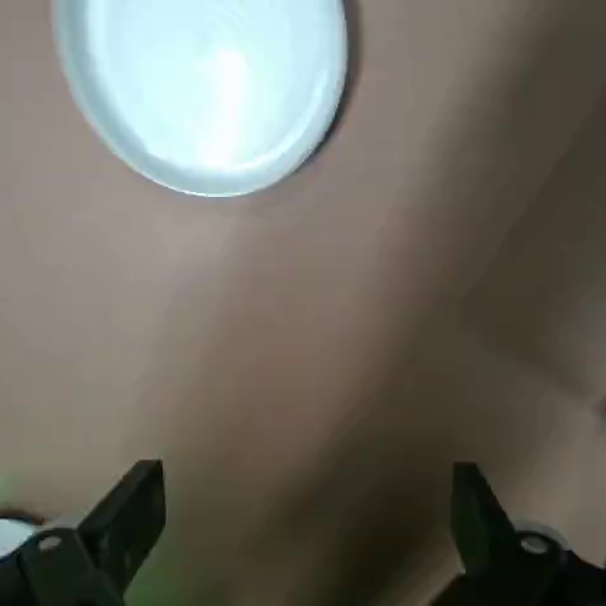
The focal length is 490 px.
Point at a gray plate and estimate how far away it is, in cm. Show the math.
Pixel: (203, 90)
Endpoints: (75, 98), (344, 98)
Size in the image = 344 - 75 = 269 px
True size ~ 18.3 cm
Depth = focal length * true size / size in the image = 490 * 18.3 / 269 = 33.3 cm
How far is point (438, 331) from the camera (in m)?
0.39
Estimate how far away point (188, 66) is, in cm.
32.1
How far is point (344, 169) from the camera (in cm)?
34.2
